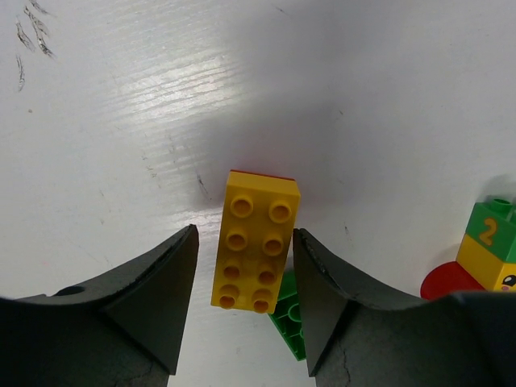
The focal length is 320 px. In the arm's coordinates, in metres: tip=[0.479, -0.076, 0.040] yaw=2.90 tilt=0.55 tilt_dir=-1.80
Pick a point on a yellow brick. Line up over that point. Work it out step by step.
Yellow brick: pixel (258, 243)
Spot straight below the gripper: (244, 233)
Gap right in the picture ≈ 0.007 m
Gap up in the picture ≈ 0.000 m
Picture right, in the arm's axes = (cos(yaw), sin(yaw)) = (cos(2.90), sin(2.90)) = (-0.971, 0.239)
Picture up, in the arm's axes = (-sin(yaw), cos(yaw)) = (-0.239, -0.971)
Move = gap right * picture right + gap up * picture up = 0.007 * (-0.971, 0.239) + 0.000 * (-0.239, -0.971) = (-0.007, 0.002) m
Target = tip + move = (0.479, -0.076) + (-0.007, 0.002) = (0.472, -0.074) m
Length of the move = sqrt((-0.007)^2 + 0.002^2) = 0.007 m
Already lined up (within 0.02 m)? 0.007 < 0.02, so yes
